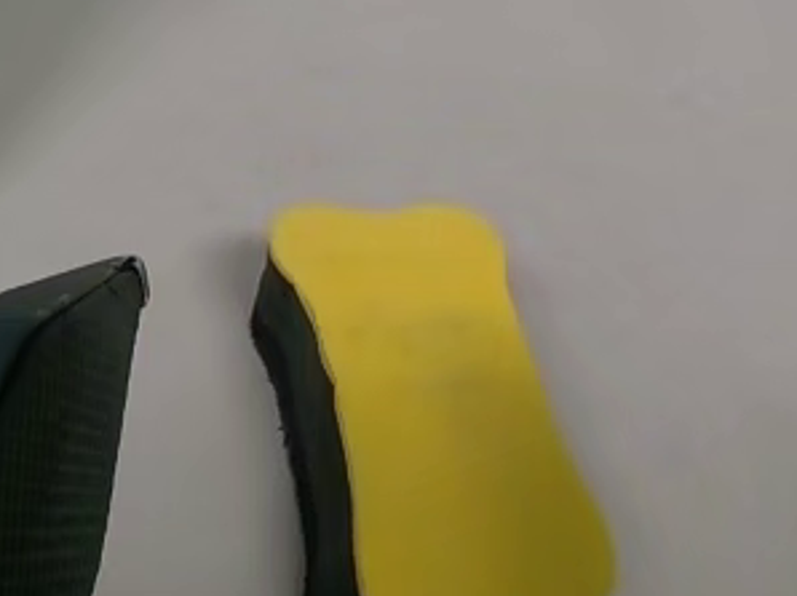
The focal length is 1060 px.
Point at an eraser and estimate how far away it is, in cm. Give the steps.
Pixel: (429, 474)
Endpoints: (289, 465), (555, 417)
Apparent size = √((555 - 289)² + (465 - 417)²) = 270 px
Actual size ≈ 3.5 cm
Distance = focal length × actual size / apparent size = 1060 × 3.5 / 270 = 13.7 cm
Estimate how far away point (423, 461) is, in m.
0.13
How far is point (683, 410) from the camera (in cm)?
16.2
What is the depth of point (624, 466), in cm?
15.3
